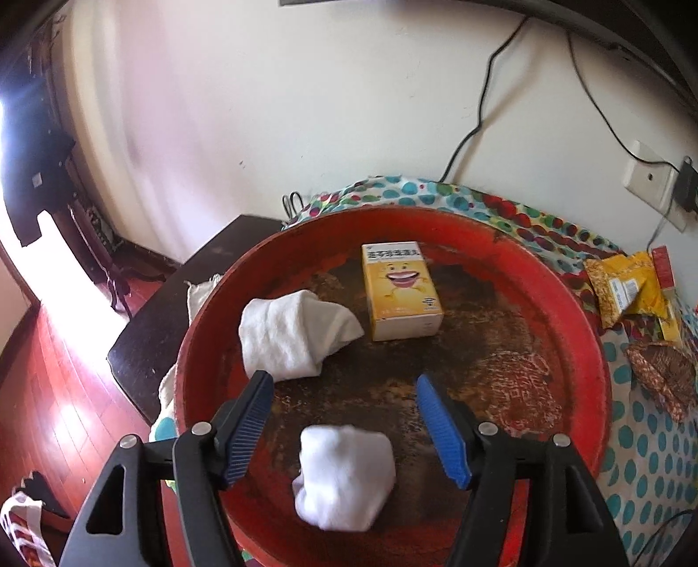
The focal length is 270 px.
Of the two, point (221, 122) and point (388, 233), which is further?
point (221, 122)

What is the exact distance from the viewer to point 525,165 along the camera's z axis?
30.9 centimetres

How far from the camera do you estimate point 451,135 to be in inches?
13.32

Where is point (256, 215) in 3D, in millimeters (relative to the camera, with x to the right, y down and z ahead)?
(-233, -176, 646)

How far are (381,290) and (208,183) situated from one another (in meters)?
0.67

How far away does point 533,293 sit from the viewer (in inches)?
8.77

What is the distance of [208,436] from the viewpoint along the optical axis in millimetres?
63

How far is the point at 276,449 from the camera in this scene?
0.15 m

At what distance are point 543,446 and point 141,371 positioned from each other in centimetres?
50.7

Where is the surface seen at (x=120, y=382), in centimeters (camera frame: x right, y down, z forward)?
(-39.7, 16.4, 31.8)

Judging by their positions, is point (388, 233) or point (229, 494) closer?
point (229, 494)

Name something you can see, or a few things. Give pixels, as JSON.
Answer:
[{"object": "red tray", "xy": [582, 331]}]

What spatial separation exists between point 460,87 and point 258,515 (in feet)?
1.61

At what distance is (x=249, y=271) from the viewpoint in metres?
0.23

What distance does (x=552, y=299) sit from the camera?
202 mm

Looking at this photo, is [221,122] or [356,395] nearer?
[356,395]

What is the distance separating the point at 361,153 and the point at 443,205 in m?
0.17

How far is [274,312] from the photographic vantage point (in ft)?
0.57
